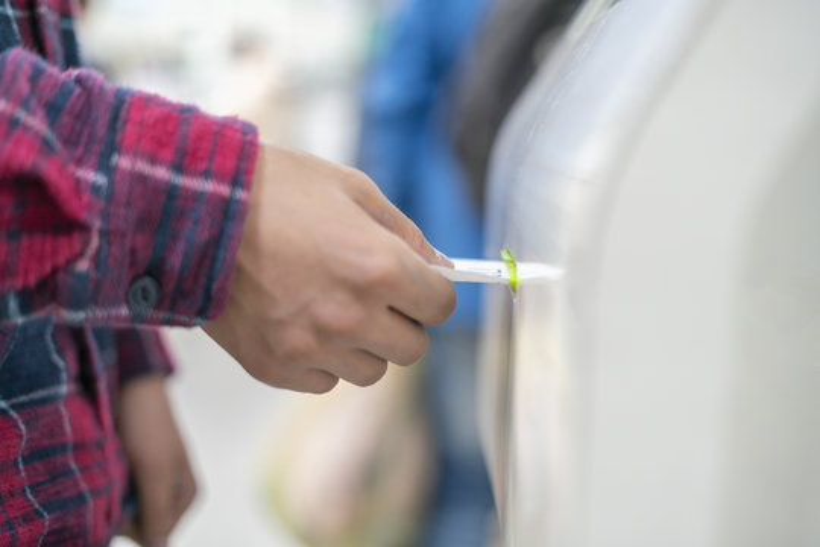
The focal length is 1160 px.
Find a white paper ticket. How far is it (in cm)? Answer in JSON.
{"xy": [498, 271], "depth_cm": 43.2}
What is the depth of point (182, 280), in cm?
38.2
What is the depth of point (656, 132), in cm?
33.6
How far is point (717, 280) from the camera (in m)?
0.343
